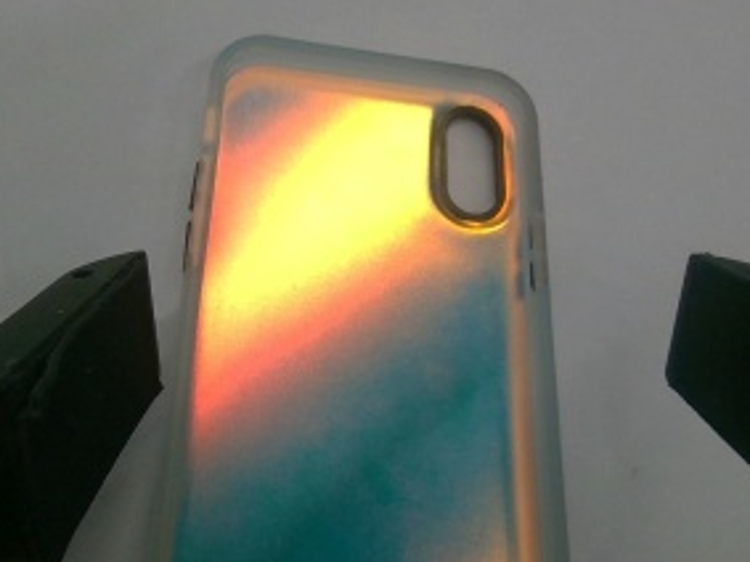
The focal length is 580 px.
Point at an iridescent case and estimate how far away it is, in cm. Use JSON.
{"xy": [367, 457], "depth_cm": 11.4}
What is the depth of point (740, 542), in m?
0.125
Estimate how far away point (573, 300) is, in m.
0.135
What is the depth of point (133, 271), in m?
0.083
